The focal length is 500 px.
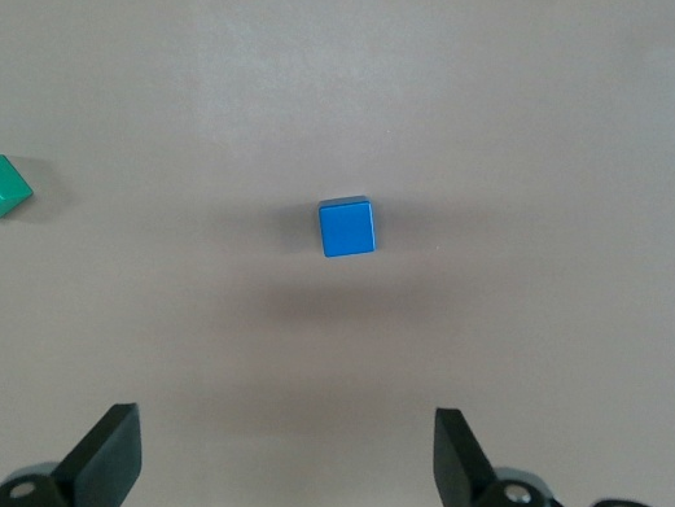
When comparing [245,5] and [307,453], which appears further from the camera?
[307,453]

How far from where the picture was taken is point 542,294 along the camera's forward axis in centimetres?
55.3

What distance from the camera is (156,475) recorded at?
0.594m

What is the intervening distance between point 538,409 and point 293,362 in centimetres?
28.7

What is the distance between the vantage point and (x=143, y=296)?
1.772 feet

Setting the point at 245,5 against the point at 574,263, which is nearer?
the point at 245,5

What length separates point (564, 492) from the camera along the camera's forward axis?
0.614 meters

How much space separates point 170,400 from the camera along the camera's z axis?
570 millimetres

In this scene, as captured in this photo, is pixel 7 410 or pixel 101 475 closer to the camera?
pixel 101 475

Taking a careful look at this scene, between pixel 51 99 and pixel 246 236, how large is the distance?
9.41 inches

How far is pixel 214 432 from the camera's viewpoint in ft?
1.910

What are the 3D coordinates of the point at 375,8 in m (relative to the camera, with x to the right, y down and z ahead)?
(0.036, -0.237, 0.477)

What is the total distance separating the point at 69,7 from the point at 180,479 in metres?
0.527

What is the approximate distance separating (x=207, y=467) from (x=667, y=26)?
681mm

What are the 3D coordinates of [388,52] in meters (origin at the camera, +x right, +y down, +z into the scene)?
(0.049, -0.198, 0.487)

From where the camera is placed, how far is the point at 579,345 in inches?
22.39

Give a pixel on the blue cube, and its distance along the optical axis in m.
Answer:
(349, 227), 0.478 m

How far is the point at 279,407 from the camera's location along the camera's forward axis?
22.70 inches
